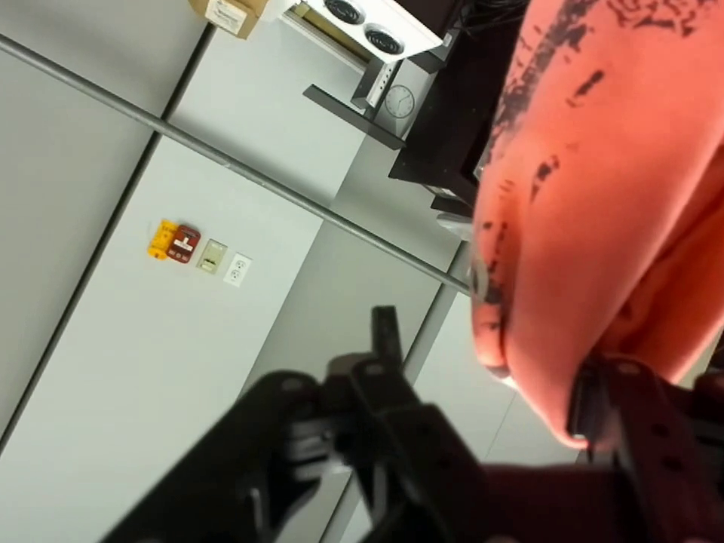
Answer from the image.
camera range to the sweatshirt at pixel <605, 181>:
0.12 meters
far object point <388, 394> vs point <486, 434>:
point <486, 434>
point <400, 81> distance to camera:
2.00 meters
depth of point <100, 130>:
1.95 meters
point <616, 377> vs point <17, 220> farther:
point <17, 220>
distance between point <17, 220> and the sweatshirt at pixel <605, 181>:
2.19 meters
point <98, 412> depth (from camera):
2.06 meters
